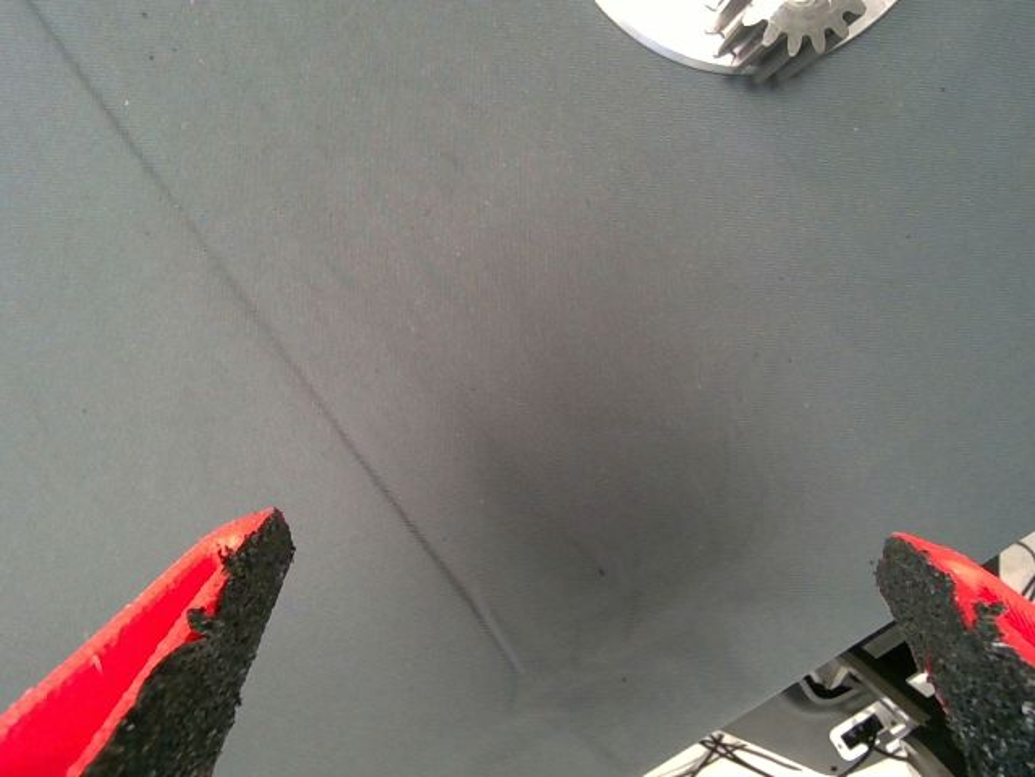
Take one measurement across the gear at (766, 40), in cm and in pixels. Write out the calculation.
Physical size ≈ 4.1 cm
Edge pixels: (723, 40), (843, 40)
Apparent size = 843 - 723 = 120 px
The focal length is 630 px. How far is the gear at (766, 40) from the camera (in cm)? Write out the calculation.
Depth = focal length × physical size / apparent size = 630 × 4.1 / 120 = 21.5 cm
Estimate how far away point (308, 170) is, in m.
0.21
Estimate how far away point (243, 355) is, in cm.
21.7
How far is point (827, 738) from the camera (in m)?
0.87
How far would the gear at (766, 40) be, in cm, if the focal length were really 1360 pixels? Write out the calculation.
Depth = focal length × physical size / apparent size = 1360 × 4.1 / 120 = 46.5 cm
